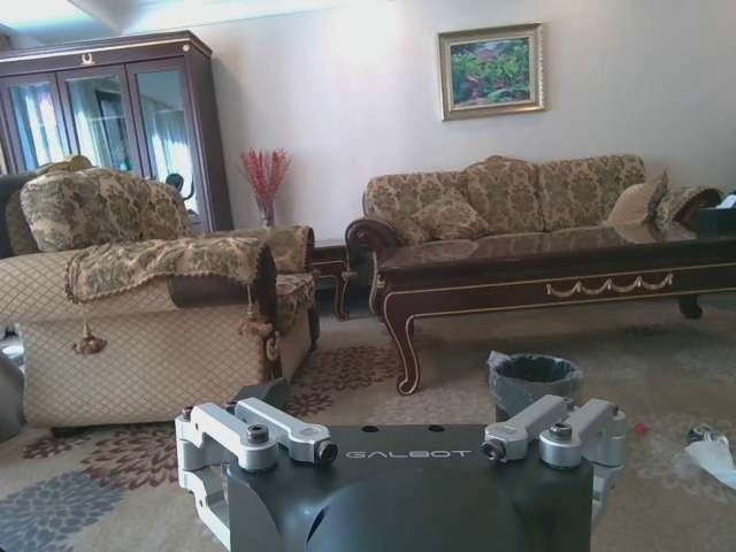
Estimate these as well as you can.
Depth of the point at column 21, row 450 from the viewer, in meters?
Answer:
I'd estimate 1.560 meters.
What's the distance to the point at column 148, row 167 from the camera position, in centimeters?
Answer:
Estimated at 332.6 centimeters.
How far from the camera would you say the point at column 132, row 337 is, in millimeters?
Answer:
Around 1520 millimeters.
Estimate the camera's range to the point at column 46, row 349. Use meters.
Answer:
The depth is 1.540 meters.
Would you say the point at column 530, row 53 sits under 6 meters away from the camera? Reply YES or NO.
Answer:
YES
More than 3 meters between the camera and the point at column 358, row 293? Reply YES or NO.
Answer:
YES
